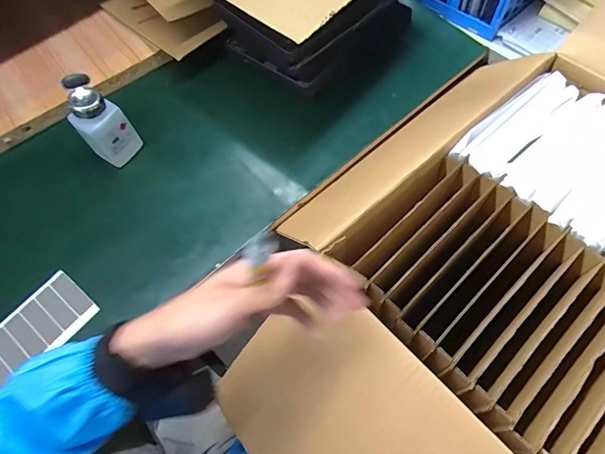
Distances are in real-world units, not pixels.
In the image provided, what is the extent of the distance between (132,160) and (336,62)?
1.093 ft

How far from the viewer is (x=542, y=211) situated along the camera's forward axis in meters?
0.458

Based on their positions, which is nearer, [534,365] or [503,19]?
[534,365]

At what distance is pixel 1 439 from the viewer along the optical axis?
302mm

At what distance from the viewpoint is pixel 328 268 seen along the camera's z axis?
295 mm

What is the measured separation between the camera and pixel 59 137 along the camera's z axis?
2.036 feet

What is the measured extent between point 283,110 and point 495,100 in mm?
289

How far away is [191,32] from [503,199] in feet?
1.692

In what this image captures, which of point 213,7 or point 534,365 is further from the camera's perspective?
point 213,7

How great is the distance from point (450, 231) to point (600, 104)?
275 millimetres

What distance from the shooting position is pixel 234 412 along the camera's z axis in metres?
0.469

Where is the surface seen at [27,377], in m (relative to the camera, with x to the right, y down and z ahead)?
(-0.215, 0.117, 0.312)

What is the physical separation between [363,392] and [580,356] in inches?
9.01

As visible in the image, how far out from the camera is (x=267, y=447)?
0.456 meters

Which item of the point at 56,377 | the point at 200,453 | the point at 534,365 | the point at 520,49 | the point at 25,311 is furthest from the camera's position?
the point at 520,49

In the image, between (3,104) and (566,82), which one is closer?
(566,82)

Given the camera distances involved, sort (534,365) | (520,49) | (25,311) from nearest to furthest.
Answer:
(534,365), (25,311), (520,49)

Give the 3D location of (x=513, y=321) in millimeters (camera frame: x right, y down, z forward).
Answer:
(234, 105, 444)

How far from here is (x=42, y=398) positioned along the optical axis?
0.295 metres

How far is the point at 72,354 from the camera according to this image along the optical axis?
31.6 cm

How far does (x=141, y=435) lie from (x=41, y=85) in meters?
0.584

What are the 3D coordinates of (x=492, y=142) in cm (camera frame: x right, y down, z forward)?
(23.6, -10.6, 49.8)

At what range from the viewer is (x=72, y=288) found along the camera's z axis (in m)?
0.517
